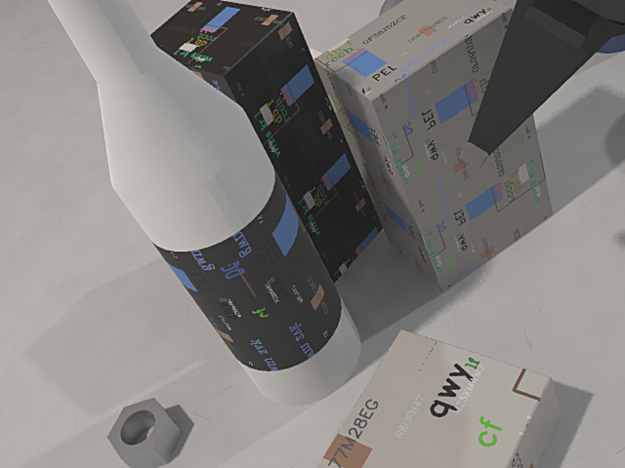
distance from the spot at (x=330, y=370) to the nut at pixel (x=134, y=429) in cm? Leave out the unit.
14.0
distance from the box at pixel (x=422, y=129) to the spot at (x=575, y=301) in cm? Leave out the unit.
14.4
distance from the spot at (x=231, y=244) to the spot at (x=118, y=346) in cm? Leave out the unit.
23.3
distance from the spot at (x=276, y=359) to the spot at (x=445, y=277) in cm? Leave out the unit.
12.5
